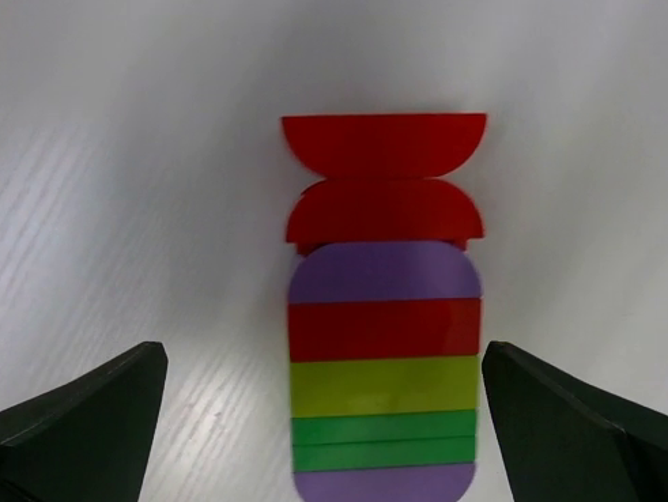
How far away does pixel (144, 336) sit from the point where this was shot?
A. 44.3 cm
B. 29.4 cm
C. 19.5 cm

C

Pixel (464, 268) is it farther from camera than pixel (611, 53)?
A. No
B. Yes

A

Depth reading at pixel (376, 380)?
A. 17.2 cm
B. 68.8 cm
C. 34.4 cm
D. 8.6 cm

A

distance from camera to pixel (595, 151)?
A. 20.1 cm
B. 32.5 cm

A

Along the viewing direction, how far away is pixel (656, 465)?
A. 5.0 cm
B. 7.1 cm
C. 3.5 cm

B

Distance of pixel (261, 72) from the lens?
A. 18.8 cm
B. 29.4 cm
C. 7.6 cm
D. 12.0 cm

A

